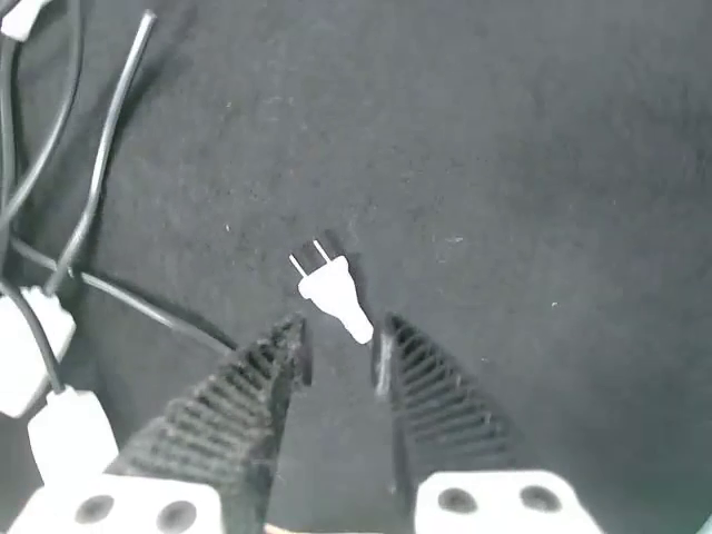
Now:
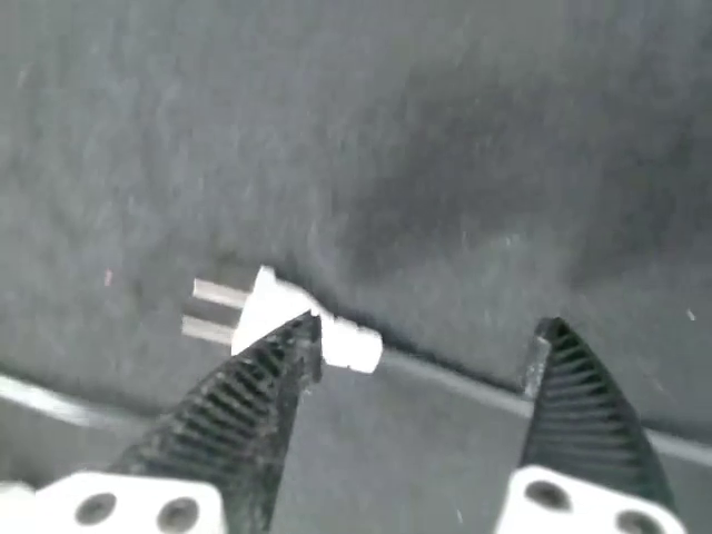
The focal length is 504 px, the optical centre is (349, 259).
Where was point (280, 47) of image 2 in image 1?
[352, 108]
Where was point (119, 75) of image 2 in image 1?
[270, 109]
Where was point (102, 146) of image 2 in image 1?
[248, 143]
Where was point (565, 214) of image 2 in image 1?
[484, 216]
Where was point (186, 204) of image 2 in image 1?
[283, 182]
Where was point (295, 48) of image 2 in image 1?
[359, 109]
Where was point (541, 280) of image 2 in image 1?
[471, 256]
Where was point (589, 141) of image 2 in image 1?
[496, 177]
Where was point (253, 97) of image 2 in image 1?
[333, 129]
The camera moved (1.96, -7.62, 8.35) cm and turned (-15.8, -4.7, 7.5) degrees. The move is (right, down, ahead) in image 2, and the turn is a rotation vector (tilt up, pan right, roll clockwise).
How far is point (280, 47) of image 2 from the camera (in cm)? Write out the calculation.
Same point in image 1: (352, 108)
Lens distortion: small
Corrected for the turn = (352, 108) rotated by (15.8, 4.7, -7.5) degrees = (364, -64)
Shift in y = -64 − 47 = -111 px
Pixels from centre = -64 − 259 = -323 px
Depth = (focal length × move down − pixels from centre × move ahead) ÷ shift = (504 × (-7.62) − (-323) × 8.35) ÷ (-111) = (-3840.48 − (-2697.05)) ÷ (-111) = -1143.43 ÷ (-111) = 10.3 cm
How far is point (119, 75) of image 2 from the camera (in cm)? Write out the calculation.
Same point in image 1: (270, 109)
Lens distortion: small
Corrected for the turn = (270, 109) rotated by (15.8, 4.7, -7.5) degrees = (274, -46)
Shift in x = 274 − 119 = 155 px
Pixels from centre = 274 − 349 = -75 px
Depth = (focal length × move right − pixels from centre × move ahead) ÷ shift = (504 × 1.96 − (-75) × 8.35) ÷ 155 = (987.84 − (-626.25)) ÷ 155 = 1614.09 ÷ 155 = 10.4 cm
